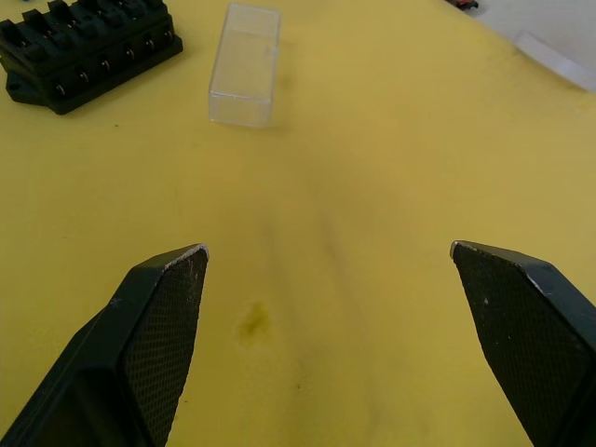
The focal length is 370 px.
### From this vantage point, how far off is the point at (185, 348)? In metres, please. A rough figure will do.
0.09 m or so.

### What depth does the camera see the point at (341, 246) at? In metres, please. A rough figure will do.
That's 0.18 m.

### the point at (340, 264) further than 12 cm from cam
yes

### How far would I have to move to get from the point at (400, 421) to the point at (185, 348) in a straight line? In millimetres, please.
approx 100 mm

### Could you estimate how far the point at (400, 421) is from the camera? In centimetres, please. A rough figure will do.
Depth: 14 cm.

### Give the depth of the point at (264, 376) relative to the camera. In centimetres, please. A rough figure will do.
About 15 cm.

